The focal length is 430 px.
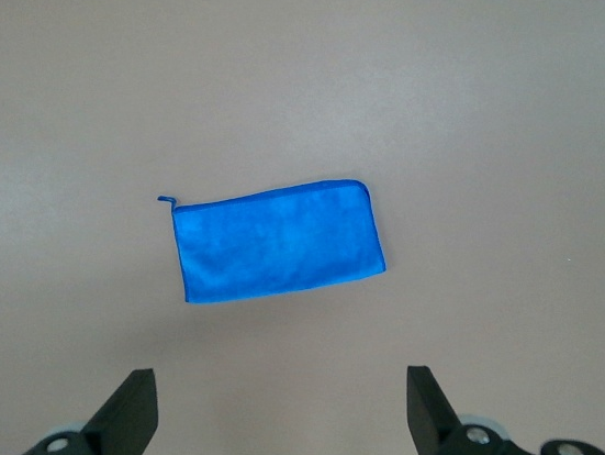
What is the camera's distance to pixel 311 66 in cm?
58.9

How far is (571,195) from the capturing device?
0.60m

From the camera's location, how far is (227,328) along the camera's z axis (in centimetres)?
64.3

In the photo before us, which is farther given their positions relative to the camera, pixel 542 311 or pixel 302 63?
pixel 542 311

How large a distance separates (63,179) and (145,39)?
23.4 centimetres

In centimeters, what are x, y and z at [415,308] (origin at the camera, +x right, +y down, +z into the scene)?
(16.9, 12.0, 63.2)

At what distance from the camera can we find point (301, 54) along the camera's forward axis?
1.925ft

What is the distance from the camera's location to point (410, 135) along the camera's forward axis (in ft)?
1.97

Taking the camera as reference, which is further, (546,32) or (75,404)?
(75,404)

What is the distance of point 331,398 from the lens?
654mm

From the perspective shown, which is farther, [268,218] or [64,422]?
[64,422]

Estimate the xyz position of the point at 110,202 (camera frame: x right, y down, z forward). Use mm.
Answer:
(-280, -36, 621)

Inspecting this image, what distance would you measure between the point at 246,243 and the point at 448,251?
11.66 inches

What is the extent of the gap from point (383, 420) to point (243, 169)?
1.436 ft

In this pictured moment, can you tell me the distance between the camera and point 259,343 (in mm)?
645

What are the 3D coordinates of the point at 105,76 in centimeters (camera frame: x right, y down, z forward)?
(-27.7, -21.3, 59.6)

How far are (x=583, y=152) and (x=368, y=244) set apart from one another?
0.34m

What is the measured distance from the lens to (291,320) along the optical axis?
0.64 m

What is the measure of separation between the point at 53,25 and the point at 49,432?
1.993 feet

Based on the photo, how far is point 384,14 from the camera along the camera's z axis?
0.58 m

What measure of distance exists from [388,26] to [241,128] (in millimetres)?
248
